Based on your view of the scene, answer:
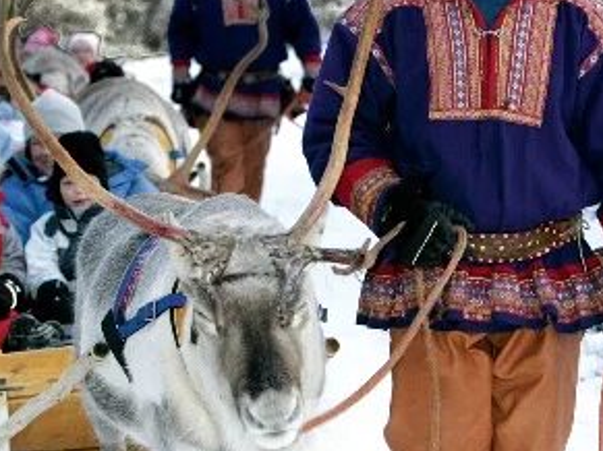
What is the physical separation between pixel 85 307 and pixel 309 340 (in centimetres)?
133

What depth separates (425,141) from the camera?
3.86 meters

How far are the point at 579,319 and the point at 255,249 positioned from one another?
0.86m

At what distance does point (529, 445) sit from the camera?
3.83 m

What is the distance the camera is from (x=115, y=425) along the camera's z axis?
4.82 m

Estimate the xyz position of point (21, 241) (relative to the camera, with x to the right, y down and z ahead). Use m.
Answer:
(-1.22, 0.07, 6.45)

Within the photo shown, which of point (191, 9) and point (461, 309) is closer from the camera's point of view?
point (461, 309)

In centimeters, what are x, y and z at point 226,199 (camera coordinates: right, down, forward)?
(-22, -8, 445)

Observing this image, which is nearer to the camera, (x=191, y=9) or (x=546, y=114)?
(x=546, y=114)

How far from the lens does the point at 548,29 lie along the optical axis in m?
3.75

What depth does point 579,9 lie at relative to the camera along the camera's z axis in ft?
12.4

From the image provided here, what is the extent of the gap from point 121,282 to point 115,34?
34385mm

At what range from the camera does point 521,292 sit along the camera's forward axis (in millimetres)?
3768

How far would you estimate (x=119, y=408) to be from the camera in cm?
471

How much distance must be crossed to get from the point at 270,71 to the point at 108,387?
4909 millimetres

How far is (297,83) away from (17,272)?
4842 mm

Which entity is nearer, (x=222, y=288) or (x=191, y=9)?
(x=222, y=288)

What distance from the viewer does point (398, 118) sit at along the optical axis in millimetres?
3945

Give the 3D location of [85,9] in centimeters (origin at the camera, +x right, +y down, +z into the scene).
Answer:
(-512, -514, 3530)

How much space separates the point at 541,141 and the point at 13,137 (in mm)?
4567

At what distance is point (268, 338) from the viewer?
3478 mm
